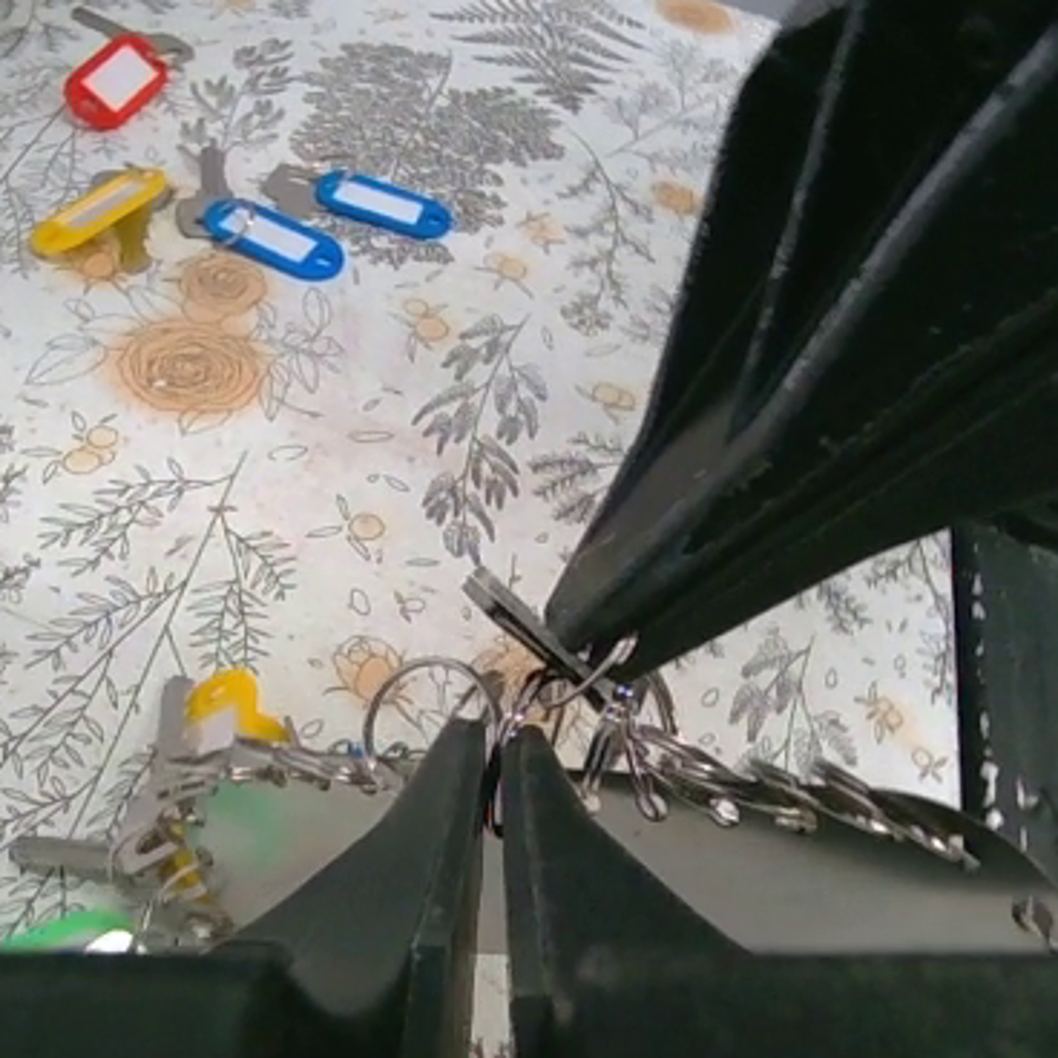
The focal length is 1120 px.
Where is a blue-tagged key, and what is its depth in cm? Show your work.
Position in the image: (366, 199)
Edges: (317, 183), (449, 224)
Size in pixels = sqrt((449 - 317)**2 + (224 - 183)**2) = 138 px
Actual size ~ 4.8 cm
Distance from the camera = focal length * actual size / size in pixels = 1120 * 4.8 / 138 = 39.0 cm
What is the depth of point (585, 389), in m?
0.352
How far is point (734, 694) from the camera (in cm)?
28.9
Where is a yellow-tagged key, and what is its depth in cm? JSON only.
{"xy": [231, 688], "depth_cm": 25.4}
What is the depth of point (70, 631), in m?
0.261
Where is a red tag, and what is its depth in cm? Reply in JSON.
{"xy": [110, 87], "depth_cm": 38.8}
